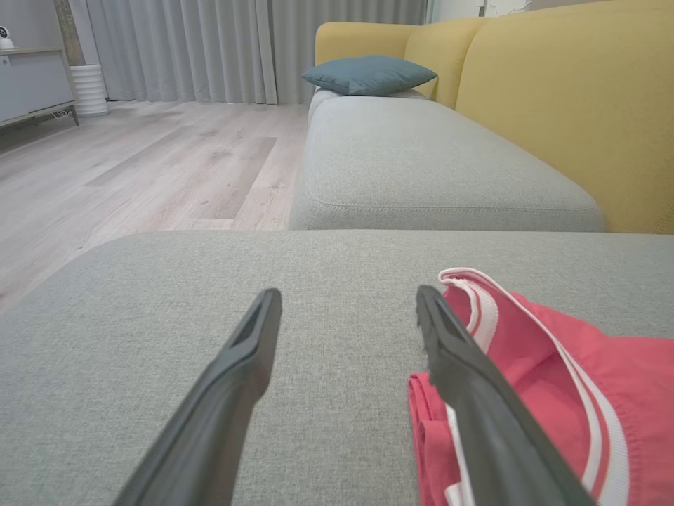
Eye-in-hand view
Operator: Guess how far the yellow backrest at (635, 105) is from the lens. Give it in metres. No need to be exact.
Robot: 0.58 m
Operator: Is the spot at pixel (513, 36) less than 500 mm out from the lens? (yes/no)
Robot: No
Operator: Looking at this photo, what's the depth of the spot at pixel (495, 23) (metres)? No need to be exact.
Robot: 1.20 m
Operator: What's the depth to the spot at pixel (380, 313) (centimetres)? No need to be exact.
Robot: 26 cm
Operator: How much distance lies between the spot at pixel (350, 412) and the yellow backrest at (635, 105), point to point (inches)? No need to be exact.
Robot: 29 in
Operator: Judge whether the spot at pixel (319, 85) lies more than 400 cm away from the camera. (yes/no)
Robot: No
